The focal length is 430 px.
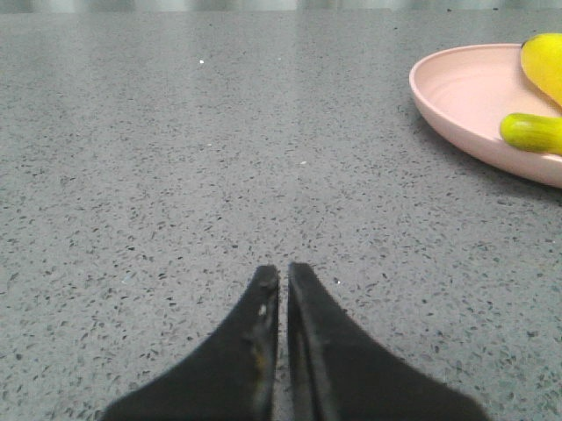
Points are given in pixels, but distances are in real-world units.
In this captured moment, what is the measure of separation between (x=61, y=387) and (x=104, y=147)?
16.5 centimetres

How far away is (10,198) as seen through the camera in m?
0.228

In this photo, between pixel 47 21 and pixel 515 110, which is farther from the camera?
pixel 47 21

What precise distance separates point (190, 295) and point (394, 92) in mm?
247

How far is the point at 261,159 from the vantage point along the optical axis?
0.859 ft

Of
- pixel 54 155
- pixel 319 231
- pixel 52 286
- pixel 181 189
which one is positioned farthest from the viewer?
pixel 54 155

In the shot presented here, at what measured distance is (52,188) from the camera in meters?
0.235

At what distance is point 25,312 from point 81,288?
0.82 inches

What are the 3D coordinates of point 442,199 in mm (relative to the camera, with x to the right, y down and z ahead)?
(84, 3, 227)

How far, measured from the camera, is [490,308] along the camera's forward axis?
0.168 m

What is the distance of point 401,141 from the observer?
0.279 meters

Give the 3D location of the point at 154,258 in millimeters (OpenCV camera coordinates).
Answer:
(-56, 29, 190)

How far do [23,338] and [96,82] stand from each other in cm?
26.4

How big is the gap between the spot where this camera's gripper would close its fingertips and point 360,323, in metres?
0.057

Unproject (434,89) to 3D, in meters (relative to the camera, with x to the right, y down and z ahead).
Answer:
(0.114, -0.078, 0.325)

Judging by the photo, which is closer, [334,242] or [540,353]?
[540,353]

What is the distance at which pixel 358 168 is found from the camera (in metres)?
0.252

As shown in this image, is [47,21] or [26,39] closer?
[26,39]

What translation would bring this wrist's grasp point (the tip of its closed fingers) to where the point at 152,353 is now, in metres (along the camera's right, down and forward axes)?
(-0.044, 0.023, 0.035)

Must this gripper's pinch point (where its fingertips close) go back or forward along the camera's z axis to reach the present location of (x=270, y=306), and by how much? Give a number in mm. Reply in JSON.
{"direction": "back", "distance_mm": 28}

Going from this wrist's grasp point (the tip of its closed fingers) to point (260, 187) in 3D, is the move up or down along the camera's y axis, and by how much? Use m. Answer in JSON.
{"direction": "up", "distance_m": 0.036}

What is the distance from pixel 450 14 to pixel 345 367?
1.997ft

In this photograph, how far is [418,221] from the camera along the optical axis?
21.2 cm

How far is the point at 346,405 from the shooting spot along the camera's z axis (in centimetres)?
5.3

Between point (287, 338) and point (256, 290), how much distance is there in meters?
0.020

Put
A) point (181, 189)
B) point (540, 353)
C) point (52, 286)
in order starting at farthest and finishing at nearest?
1. point (181, 189)
2. point (52, 286)
3. point (540, 353)

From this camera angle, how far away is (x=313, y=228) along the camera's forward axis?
20.7cm
